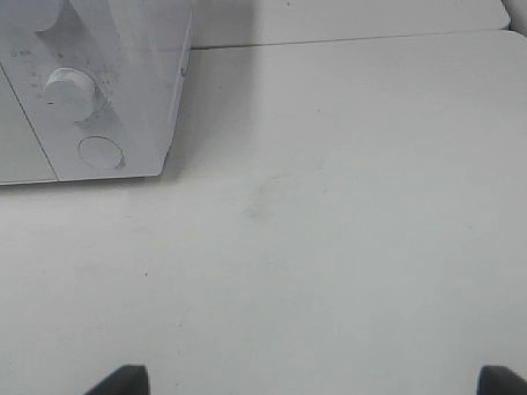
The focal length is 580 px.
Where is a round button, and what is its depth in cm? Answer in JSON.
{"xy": [72, 91], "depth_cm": 43.3}
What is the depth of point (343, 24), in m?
0.714
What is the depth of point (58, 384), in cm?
40.2
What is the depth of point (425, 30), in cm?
69.8
